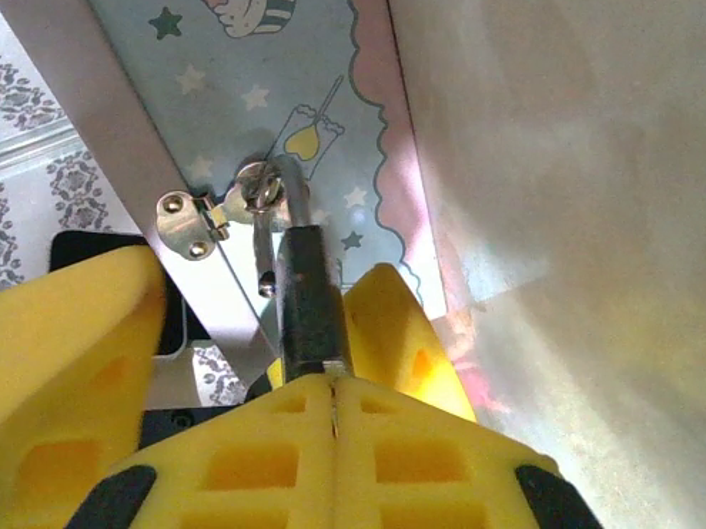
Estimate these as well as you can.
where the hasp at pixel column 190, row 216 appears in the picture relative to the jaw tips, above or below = above
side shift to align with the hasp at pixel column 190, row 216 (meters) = left: 0.033
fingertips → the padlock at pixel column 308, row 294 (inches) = 0.8
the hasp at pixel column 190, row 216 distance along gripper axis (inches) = 1.9
